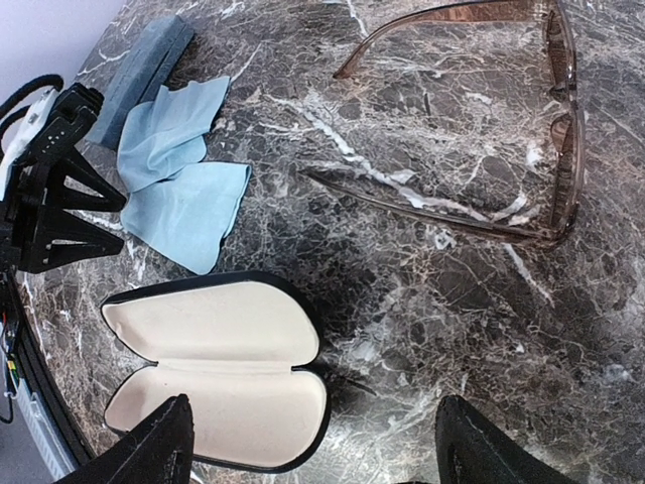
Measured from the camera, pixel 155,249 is 25.6 cm away.
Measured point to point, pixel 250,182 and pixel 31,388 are 42.3 cm apart.
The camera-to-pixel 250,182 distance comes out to 23.0 cm.
